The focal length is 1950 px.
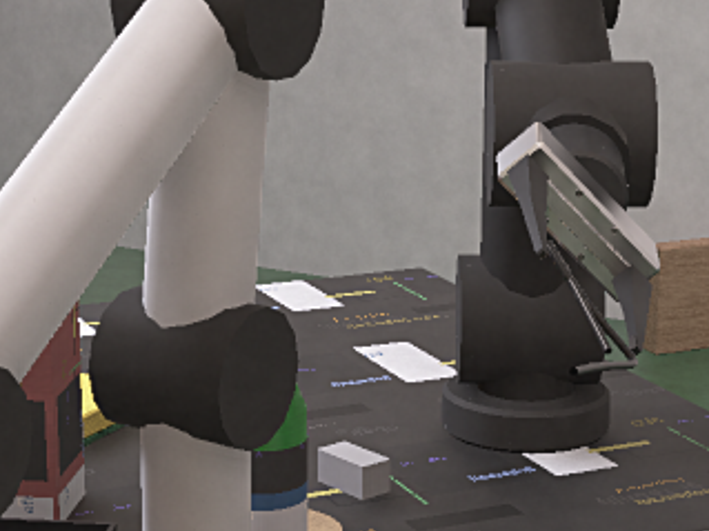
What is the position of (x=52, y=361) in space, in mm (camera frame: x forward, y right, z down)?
(1339, -208, 66)

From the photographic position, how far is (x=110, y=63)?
38.45 inches

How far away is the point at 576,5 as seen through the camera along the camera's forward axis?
4.614ft

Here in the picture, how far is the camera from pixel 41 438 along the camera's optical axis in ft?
4.435

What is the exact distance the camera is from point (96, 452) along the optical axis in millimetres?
1527

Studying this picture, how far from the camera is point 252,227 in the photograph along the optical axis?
1.047 meters

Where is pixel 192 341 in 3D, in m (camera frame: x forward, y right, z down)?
(1.029, -0.086, 0.040)

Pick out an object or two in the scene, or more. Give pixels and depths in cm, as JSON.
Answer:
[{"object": "block", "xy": [354, 469], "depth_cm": 143.0}]

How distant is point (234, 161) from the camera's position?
3.380 ft

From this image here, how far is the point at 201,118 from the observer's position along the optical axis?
3.264 feet

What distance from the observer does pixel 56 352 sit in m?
1.349
